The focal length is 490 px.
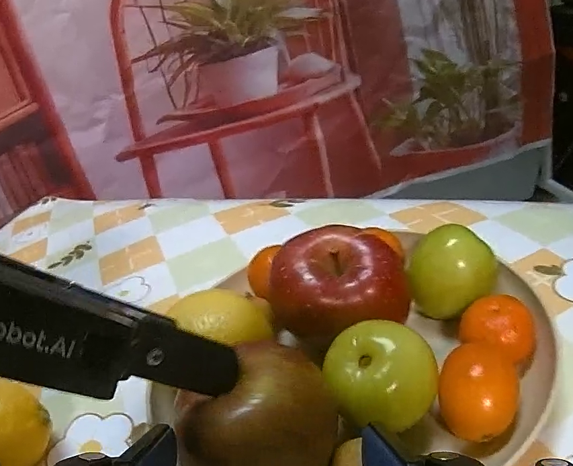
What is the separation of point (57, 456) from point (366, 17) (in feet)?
2.90

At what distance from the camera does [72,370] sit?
0.319 ft

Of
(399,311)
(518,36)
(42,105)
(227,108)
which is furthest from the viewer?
(518,36)

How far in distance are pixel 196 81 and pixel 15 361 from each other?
816 mm

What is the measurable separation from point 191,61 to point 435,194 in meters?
0.60

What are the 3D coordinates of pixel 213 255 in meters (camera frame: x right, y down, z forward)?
(-0.057, 0.017, 0.387)

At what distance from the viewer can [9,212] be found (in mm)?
811

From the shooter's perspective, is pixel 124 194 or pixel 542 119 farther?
pixel 542 119

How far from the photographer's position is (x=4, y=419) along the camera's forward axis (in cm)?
21.0

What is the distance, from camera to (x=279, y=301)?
236 millimetres

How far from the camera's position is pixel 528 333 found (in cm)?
20.4

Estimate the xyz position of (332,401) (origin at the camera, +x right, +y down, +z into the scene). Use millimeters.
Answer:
(17, 61, 176)

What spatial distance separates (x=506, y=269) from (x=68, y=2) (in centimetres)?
77.2

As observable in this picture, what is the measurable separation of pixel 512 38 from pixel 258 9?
56.5 cm

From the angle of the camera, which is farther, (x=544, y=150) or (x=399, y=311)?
(x=544, y=150)

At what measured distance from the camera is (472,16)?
3.073 ft

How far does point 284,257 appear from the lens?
24.0 cm

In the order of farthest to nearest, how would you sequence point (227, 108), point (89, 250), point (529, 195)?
point (529, 195) > point (227, 108) > point (89, 250)

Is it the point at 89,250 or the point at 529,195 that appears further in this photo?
the point at 529,195

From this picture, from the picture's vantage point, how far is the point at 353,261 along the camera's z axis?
0.745ft

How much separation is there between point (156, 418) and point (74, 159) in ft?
2.35

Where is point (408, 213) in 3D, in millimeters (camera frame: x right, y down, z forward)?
(94, -17, 383)

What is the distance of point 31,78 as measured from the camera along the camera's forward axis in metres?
0.74
